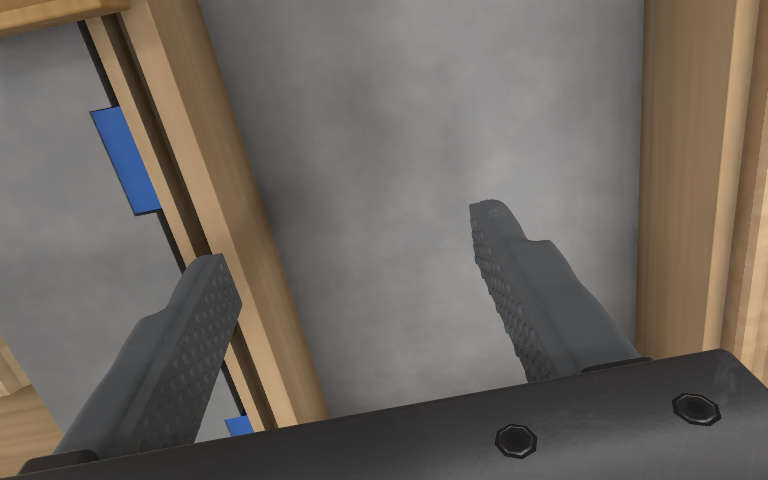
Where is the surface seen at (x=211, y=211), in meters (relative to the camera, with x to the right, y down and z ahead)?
(-0.062, -0.010, 0.175)

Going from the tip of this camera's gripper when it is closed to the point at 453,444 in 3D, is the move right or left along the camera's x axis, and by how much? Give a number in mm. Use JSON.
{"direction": "right", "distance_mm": 18}

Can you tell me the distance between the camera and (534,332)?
93 millimetres

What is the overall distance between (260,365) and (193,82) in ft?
0.371

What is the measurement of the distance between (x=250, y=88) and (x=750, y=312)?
8.76 inches

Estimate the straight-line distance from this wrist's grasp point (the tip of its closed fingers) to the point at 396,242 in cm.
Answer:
9.4

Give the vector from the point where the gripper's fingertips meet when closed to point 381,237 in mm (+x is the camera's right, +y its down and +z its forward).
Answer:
(9, -6, 91)

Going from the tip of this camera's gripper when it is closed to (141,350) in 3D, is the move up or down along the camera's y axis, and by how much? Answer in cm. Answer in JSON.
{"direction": "down", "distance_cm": 2.0}

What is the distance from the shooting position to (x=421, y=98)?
217 mm

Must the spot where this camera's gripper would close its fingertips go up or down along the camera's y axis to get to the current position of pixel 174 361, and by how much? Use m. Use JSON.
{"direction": "down", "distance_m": 0.022}

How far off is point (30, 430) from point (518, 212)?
11.80 inches

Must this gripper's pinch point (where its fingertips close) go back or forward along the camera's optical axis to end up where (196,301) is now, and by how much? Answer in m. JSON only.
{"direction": "back", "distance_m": 0.027}

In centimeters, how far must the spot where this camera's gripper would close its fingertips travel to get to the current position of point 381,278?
10.2

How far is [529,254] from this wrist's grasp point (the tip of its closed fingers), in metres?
0.059

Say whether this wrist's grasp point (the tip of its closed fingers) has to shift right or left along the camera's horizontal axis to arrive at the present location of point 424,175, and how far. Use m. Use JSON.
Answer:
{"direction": "right", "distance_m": 0.029}

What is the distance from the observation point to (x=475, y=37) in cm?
20.8

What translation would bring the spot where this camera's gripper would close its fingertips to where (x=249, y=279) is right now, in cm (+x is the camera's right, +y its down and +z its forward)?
(-4.2, 1.0, 3.8)

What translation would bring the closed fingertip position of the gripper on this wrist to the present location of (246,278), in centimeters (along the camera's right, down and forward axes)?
(-4.2, 1.0, 3.5)

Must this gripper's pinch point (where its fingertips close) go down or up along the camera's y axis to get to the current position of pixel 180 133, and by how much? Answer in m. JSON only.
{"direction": "up", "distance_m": 0.040}

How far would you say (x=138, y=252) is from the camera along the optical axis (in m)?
0.180
